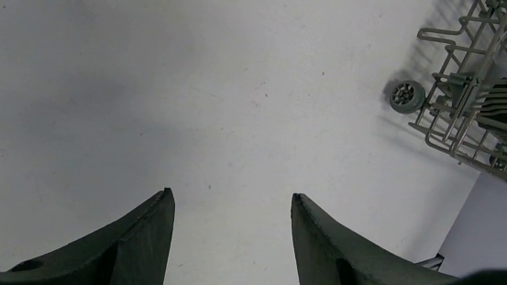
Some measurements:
> How broad is the small wheel near <407, 96>? Roughly is fine.
Approximately 34 millimetres
